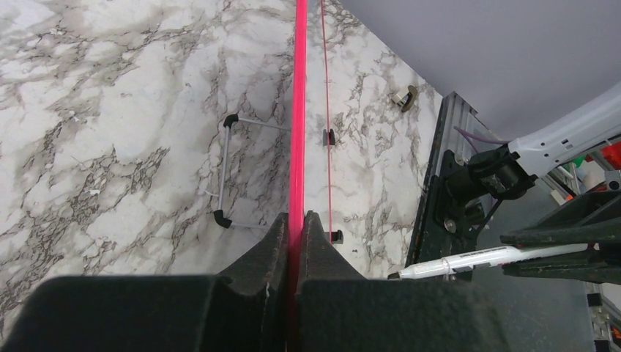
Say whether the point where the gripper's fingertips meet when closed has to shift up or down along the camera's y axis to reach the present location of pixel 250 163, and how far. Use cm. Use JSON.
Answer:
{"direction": "up", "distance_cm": 4.1}

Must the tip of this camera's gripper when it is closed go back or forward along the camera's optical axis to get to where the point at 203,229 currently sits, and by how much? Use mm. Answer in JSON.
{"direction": "forward", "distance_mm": 214}

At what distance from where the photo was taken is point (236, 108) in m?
0.455

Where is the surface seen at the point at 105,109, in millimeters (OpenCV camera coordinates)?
(-238, -80, 360)

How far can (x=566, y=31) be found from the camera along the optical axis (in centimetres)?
63.2

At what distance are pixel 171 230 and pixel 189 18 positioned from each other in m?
0.328

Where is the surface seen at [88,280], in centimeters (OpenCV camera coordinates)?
(-2.4, 1.1, 3.4)

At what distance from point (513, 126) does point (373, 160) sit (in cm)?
50.1

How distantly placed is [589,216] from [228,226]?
329 millimetres

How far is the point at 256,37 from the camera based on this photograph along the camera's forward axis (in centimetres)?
53.3

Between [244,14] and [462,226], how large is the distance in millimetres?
553

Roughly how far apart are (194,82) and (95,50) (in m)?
0.117

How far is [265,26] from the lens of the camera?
0.558m

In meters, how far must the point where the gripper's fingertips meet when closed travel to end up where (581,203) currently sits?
0.198

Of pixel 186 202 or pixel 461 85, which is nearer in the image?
pixel 186 202

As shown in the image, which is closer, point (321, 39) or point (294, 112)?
point (294, 112)

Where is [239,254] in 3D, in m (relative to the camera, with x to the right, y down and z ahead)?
(-0.087, 0.088, 0.372)

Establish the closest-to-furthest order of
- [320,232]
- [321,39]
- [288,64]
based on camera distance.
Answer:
[320,232]
[288,64]
[321,39]

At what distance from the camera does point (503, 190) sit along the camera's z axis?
0.533 metres

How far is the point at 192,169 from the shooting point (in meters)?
0.385

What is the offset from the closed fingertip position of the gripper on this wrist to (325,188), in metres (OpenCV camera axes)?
(0.025, -0.005, 0.331)

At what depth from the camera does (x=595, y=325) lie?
71.1 centimetres

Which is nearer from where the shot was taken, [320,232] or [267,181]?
[320,232]

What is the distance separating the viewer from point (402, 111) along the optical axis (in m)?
0.671

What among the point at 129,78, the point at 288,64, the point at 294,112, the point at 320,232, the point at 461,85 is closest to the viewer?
the point at 320,232

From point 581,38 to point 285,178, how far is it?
2.194 feet

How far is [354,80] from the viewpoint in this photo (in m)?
0.626
